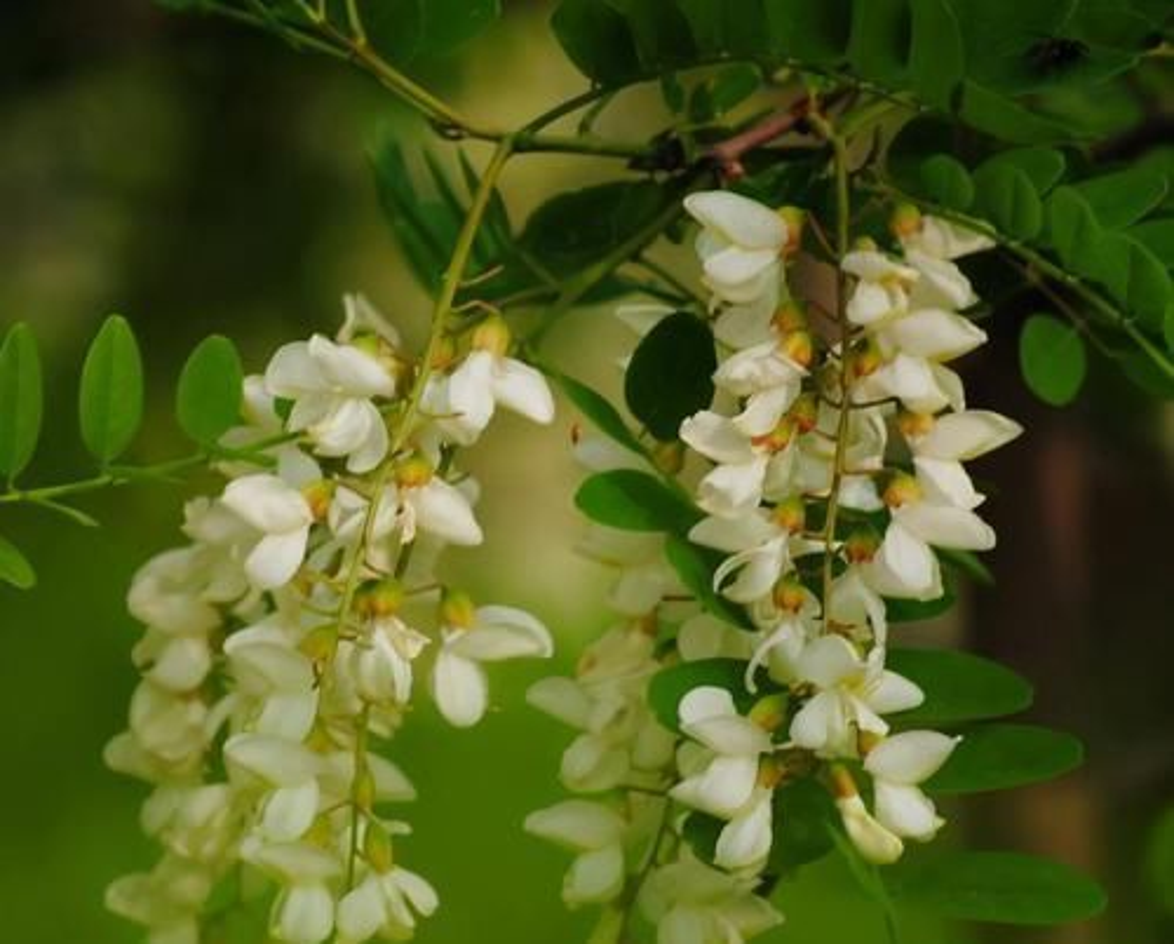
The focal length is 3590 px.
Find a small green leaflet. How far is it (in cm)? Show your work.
Position in the image: (999, 888)
Edges: (886, 879), (1104, 898)
Size in pixels = sqrt((1104 - 886)**2 + (898 - 879)**2) = 219 px
Physical size ~ 4.1 cm
Distance = focal length * physical size / size in pixels = 3590 * 4.1 / 219 = 67.2 cm
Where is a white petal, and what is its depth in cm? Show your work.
Position in the image: (578, 825)
Edges: (527, 823), (625, 827)
Size in pixels = sqrt((625 - 527)**2 + (827 - 823)**2) = 98 px
Physical size ~ 1.8 cm
Distance = focal length * physical size / size in pixels = 3590 * 1.8 / 98 = 65.9 cm
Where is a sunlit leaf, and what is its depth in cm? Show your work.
Position in the image: (111, 390)
Edges: (106, 461), (118, 315)
Size in pixels = sqrt((118 - 106)**2 + (461 - 315)**2) = 146 px
Physical size ~ 2.7 cm
Distance = focal length * physical size / size in pixels = 3590 * 2.7 / 146 = 66.4 cm
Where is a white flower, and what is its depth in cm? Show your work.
Position in the image: (334, 398)
Edges: (289, 346), (381, 459)
Size in pixels = sqrt((381 - 289)**2 + (459 - 346)**2) = 146 px
Physical size ~ 2.5 cm
Distance = focal length * physical size / size in pixels = 3590 * 2.5 / 146 = 61.5 cm
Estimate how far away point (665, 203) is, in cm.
71.8
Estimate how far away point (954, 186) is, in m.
0.65
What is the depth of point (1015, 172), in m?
0.65
